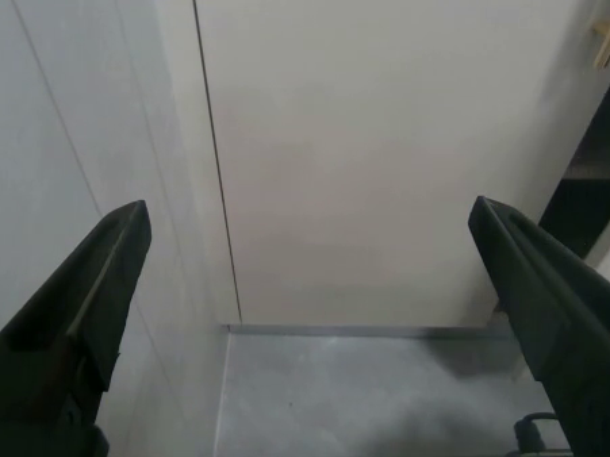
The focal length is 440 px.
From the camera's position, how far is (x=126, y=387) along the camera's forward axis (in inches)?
12.39

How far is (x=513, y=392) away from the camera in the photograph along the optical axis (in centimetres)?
73.5

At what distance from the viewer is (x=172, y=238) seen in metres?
0.454

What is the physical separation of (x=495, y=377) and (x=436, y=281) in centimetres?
20.3

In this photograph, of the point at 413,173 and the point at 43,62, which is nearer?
the point at 43,62

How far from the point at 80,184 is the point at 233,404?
0.544 meters

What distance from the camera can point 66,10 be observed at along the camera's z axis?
237mm

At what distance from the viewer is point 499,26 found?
0.456 metres

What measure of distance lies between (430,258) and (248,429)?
38.3 cm

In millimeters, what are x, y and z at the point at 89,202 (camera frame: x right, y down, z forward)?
(-131, -16, 261)

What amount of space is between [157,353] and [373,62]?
1.195 feet

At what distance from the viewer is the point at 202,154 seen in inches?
21.22

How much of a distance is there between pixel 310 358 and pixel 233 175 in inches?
14.38

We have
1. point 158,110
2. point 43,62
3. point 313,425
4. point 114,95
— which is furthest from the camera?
point 313,425

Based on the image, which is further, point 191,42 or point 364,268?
point 364,268

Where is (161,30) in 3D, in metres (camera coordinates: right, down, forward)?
(-0.145, -0.200, 0.438)

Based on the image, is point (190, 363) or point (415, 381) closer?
point (190, 363)

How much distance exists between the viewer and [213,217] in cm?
60.7

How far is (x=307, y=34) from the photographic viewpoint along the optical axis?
450 millimetres

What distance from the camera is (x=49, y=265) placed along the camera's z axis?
0.214 metres

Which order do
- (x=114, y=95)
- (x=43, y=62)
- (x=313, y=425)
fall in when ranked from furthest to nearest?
(x=313, y=425), (x=114, y=95), (x=43, y=62)

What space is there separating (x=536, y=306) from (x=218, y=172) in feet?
1.620

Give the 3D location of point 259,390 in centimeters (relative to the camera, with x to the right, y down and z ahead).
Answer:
(-7.6, 26.5, 71.4)
